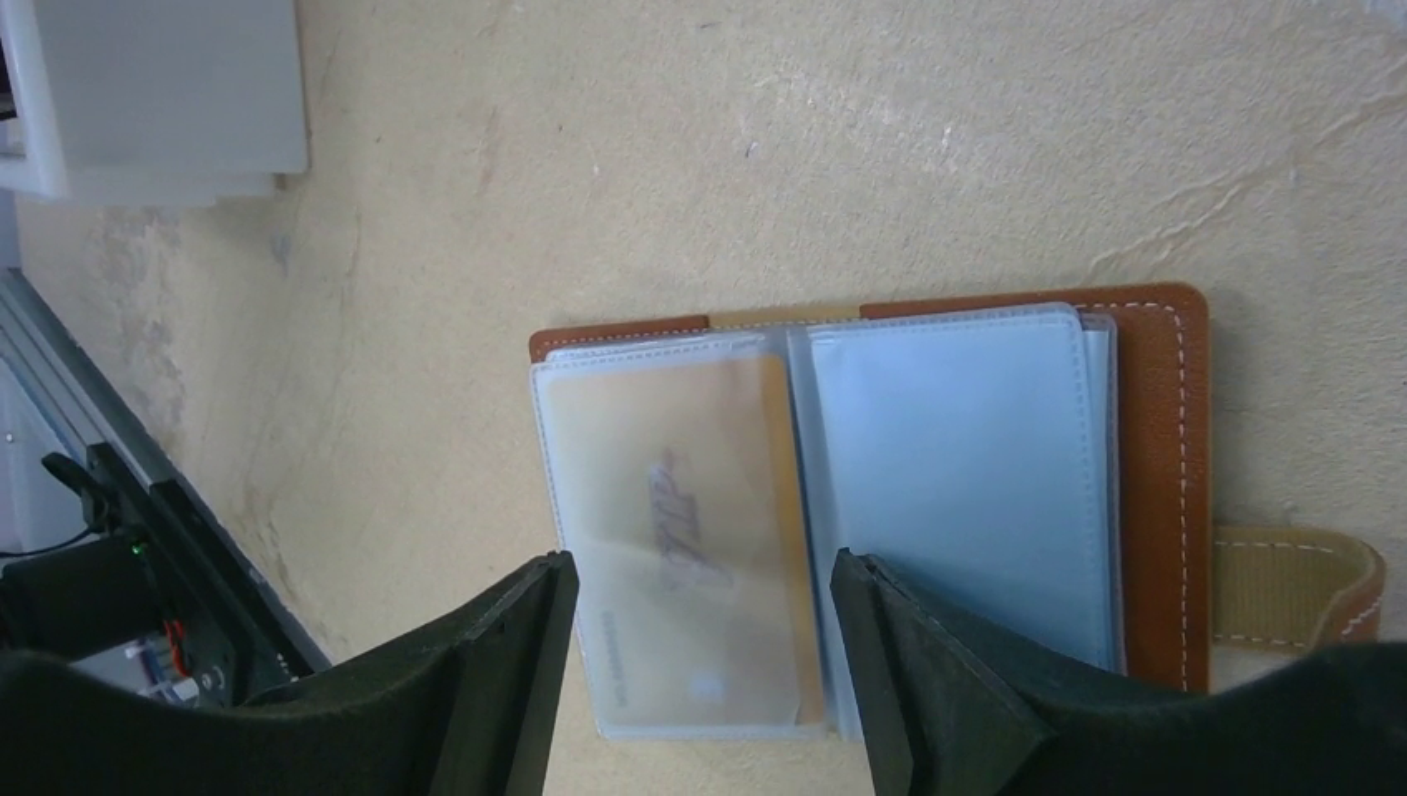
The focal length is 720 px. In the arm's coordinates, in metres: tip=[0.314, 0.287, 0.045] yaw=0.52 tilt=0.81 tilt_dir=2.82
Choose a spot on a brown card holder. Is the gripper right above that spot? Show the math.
Brown card holder: at (1326, 563)
Going straight down, the gripper lands at: (733, 520)
Error right in the picture ≈ 0.101 m
Error up in the picture ≈ 0.009 m, ignoring height (the point only appears below the landing spot because of the viewpoint)
Picture right, in the arm's axes = (cos(yaw), sin(yaw)) = (cos(0.52), sin(0.52)) = (0.868, 0.497)
Picture up, in the arm's axes = (-sin(yaw), cos(yaw)) = (-0.497, 0.868)
Move = error right × picture right + error up × picture up = 0.101 × (0.868, 0.497) + 0.009 × (-0.497, 0.868) = (0.083, 0.058) m
Goal = tip + move = (0.314, 0.287) + (0.083, 0.058) = (0.397, 0.345) m
Distance to move = √(0.083² + 0.058²) = 0.101 m
Lined up (within 0.02 m)? 0.101 ≥ 0.02, so no
